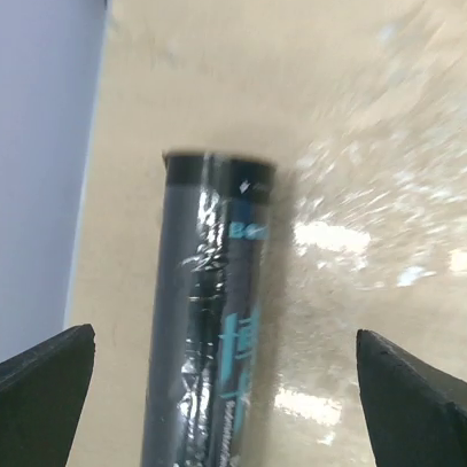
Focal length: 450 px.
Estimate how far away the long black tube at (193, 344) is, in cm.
26.0
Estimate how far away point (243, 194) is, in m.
0.244
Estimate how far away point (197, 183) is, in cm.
24.4
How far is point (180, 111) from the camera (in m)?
0.325
